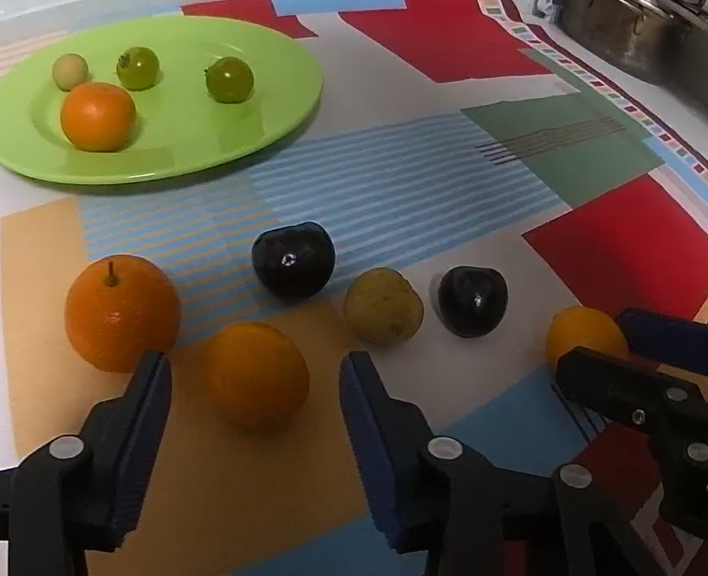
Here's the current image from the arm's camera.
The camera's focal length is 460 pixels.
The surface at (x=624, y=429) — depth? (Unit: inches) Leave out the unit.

6.5

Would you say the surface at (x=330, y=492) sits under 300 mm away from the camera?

Yes.

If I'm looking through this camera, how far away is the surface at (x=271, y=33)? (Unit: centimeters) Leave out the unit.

29.2

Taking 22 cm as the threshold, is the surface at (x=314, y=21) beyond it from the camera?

Yes.

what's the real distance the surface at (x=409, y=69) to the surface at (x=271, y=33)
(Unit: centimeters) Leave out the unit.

11.2

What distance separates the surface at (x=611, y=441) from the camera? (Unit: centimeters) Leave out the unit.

16.0

